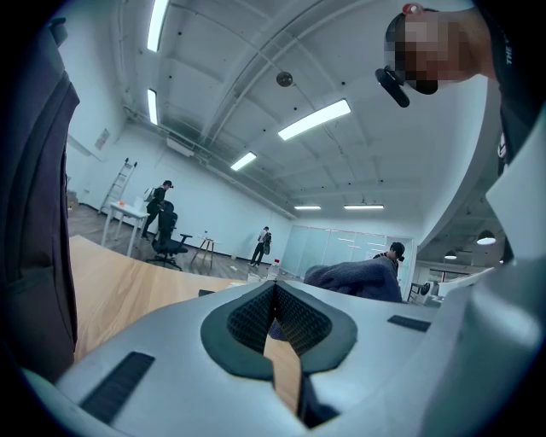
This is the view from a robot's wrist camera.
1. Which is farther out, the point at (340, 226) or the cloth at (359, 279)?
I think the point at (340, 226).
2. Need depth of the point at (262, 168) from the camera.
The point at (262, 168) sits about 4.83 m away.
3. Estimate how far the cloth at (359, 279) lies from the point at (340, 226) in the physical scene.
Close to 5.64 m.
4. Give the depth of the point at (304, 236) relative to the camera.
Estimated at 6.01 m.
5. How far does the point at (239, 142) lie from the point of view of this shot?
Estimated at 3.67 m.
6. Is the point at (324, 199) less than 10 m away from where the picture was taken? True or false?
True.
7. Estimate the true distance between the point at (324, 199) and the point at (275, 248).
The distance is about 3.28 m.
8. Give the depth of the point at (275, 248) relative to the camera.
Around 6.17 m.
